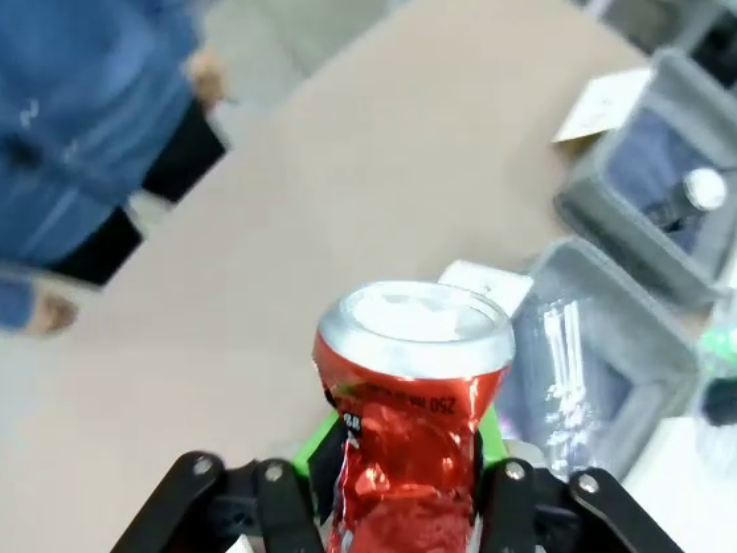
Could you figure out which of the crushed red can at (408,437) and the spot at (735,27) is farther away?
spot at (735,27)
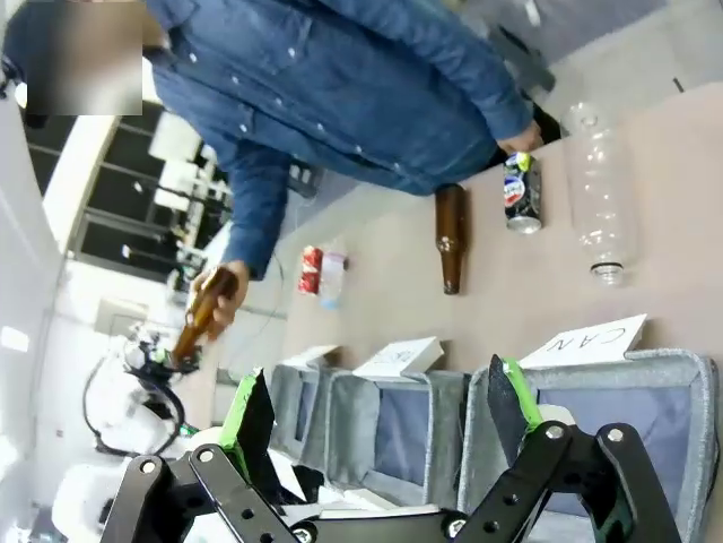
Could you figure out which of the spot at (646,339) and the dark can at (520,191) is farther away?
dark can at (520,191)
